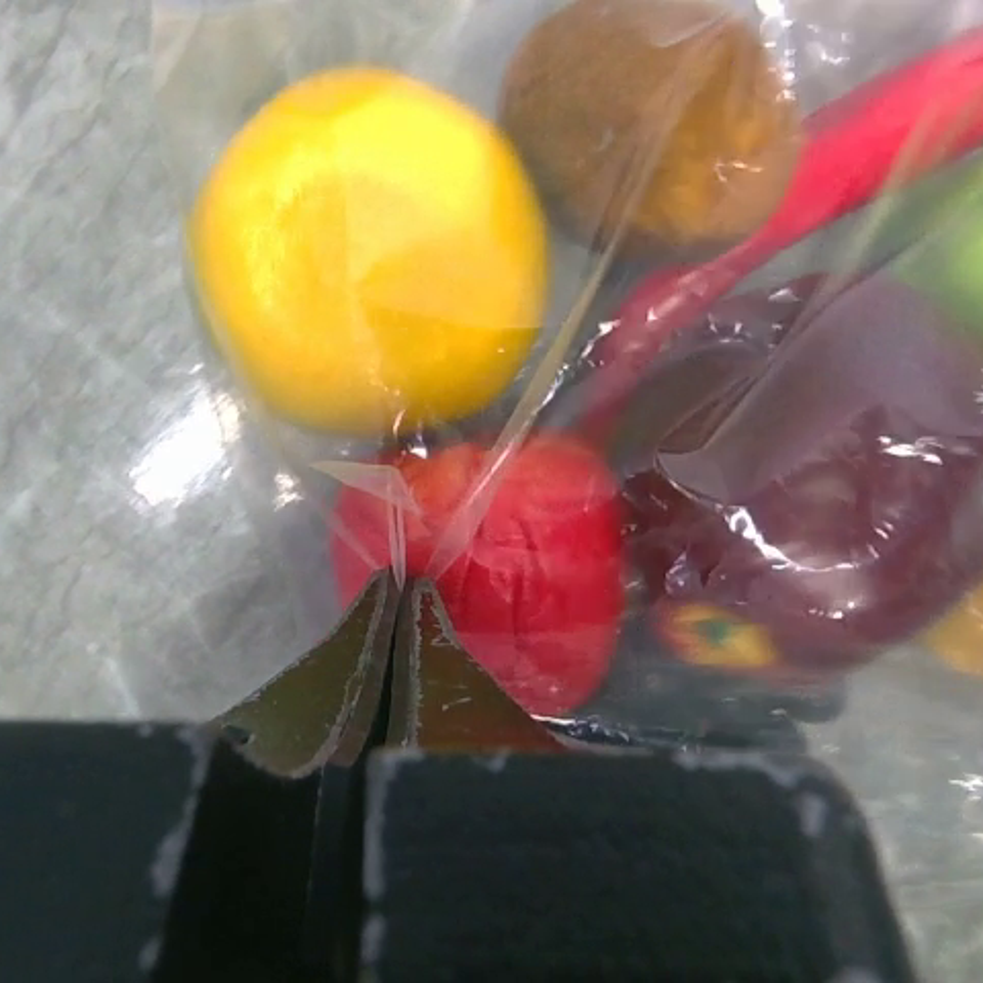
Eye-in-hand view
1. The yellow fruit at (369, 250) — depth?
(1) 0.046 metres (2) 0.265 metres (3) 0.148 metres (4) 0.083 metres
(3) 0.148 metres
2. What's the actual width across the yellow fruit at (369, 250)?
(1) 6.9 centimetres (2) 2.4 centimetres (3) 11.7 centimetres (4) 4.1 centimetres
(1) 6.9 centimetres
